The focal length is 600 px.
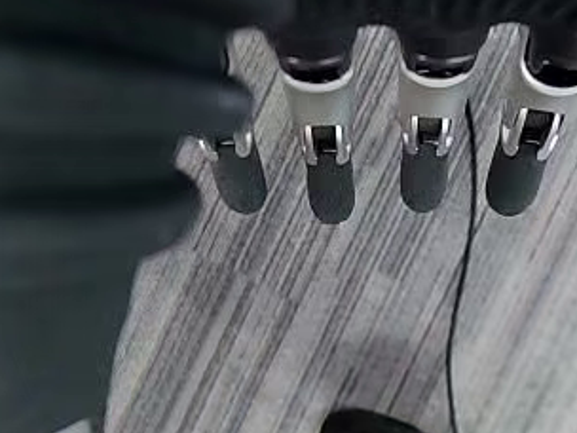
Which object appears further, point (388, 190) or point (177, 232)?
point (388, 190)

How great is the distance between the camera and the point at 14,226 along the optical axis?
4.9cm

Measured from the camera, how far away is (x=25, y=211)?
1.94 inches

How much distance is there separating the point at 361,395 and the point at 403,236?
167 millimetres

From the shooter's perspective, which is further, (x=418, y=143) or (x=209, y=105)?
(x=418, y=143)

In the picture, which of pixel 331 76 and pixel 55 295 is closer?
pixel 55 295

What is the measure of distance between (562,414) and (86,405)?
57.8cm

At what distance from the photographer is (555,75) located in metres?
0.133

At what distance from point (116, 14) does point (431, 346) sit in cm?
56.7

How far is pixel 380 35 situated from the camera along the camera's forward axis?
0.660m

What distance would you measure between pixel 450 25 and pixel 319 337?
531 millimetres

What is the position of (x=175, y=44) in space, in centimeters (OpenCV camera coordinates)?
(-1.0, -1.5, 5.9)

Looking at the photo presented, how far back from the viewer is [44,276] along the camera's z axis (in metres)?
0.053

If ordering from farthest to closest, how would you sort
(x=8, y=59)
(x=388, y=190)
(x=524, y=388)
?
(x=388, y=190) > (x=524, y=388) > (x=8, y=59)

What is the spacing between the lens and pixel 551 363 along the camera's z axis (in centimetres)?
55.7

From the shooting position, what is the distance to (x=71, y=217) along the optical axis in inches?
2.07

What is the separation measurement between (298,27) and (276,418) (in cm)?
54.4

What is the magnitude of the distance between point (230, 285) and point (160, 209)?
573 mm

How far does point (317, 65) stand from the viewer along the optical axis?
15.1 centimetres

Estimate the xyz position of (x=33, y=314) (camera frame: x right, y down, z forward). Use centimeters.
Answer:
(-2.4, 0.9, 5.5)

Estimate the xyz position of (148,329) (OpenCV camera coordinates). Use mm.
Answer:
(-150, 120, 634)

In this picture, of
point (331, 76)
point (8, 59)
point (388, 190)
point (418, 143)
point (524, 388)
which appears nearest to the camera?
point (8, 59)

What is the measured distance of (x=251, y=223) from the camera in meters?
0.640
